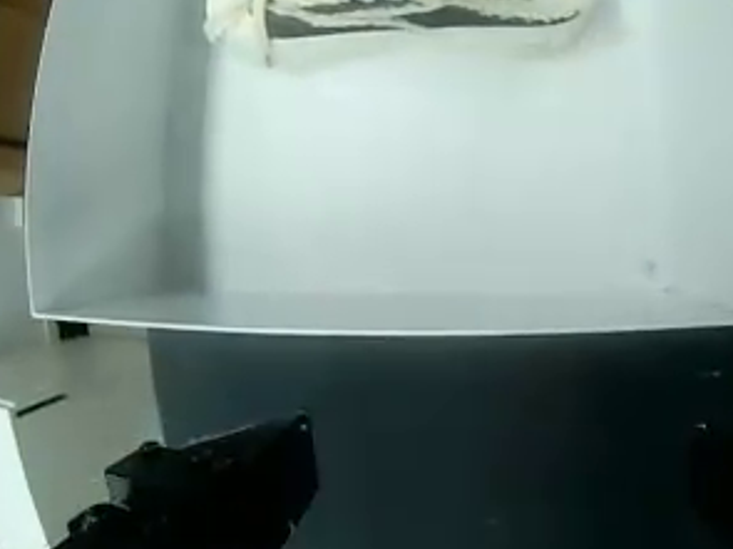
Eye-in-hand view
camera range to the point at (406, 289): 0.347 m
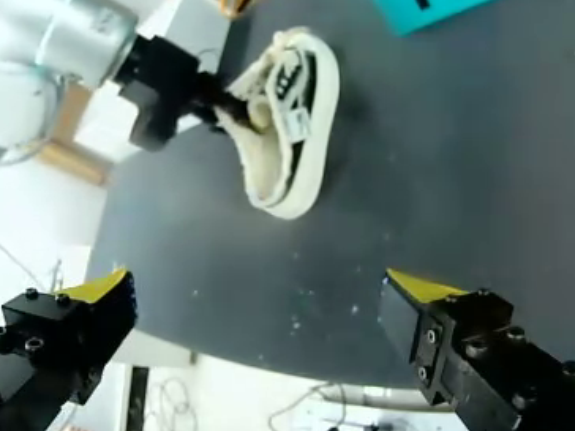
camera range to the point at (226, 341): 0.387 m
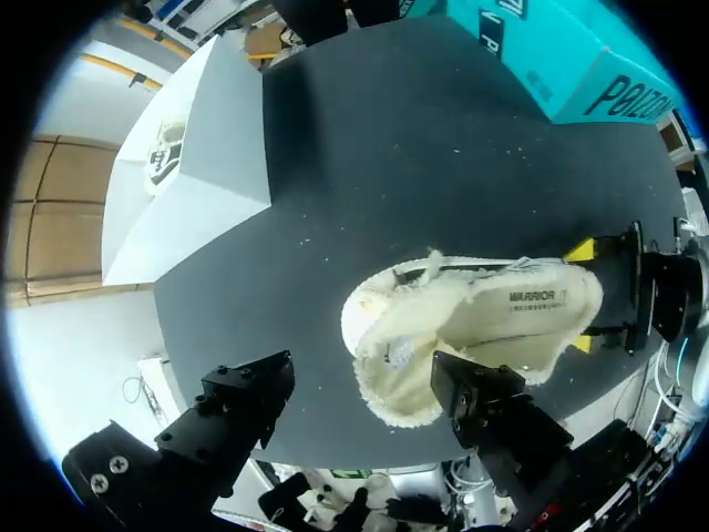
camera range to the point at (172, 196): 0.153 m
